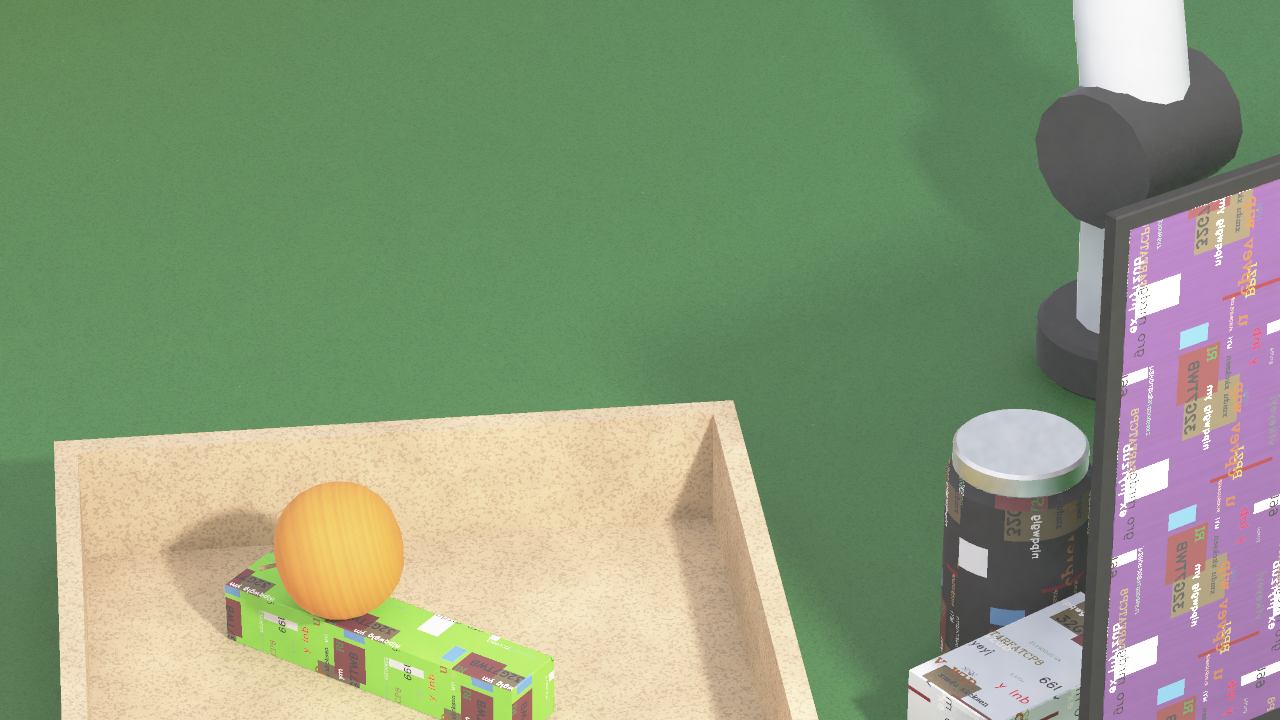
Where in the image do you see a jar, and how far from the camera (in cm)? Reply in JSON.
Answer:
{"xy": [1012, 521], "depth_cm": 268.9}

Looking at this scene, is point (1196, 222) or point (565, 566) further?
point (565, 566)

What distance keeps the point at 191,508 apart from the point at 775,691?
0.41 meters

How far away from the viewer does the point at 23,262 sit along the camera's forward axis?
3.19m

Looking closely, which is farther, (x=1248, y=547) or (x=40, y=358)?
(x=40, y=358)

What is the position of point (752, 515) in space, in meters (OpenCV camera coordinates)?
(0.064, 0.088, 2.771)

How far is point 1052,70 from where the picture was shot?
3.43m

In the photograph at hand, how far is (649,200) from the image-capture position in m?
3.26

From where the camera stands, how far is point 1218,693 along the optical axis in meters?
2.51

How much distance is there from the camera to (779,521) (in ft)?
9.54

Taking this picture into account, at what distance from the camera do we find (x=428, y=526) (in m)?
2.89

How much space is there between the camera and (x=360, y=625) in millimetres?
2735

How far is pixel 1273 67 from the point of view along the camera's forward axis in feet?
11.26

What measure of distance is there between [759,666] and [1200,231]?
0.48m

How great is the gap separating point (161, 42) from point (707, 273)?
20.20 inches

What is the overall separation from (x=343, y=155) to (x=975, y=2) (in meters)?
0.50

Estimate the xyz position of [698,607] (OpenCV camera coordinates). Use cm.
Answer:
(3.4, 14.3, 282.0)

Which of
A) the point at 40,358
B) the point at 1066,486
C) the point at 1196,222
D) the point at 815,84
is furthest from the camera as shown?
the point at 815,84
